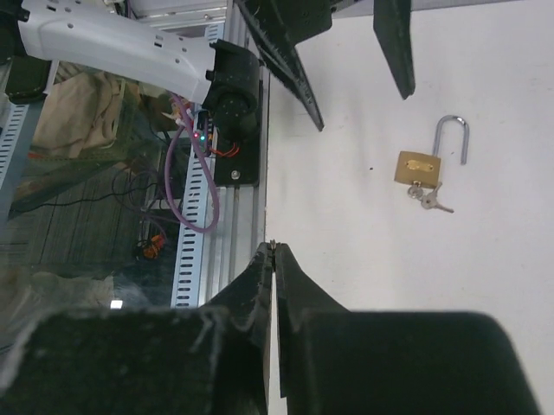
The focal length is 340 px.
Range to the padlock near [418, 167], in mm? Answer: ~467 mm
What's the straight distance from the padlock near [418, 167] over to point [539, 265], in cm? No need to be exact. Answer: ~19 cm
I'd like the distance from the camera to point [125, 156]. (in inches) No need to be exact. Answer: ~34 in
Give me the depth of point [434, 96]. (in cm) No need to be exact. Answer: ~52 cm
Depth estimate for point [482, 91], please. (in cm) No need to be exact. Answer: ~52 cm
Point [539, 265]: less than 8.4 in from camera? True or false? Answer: False
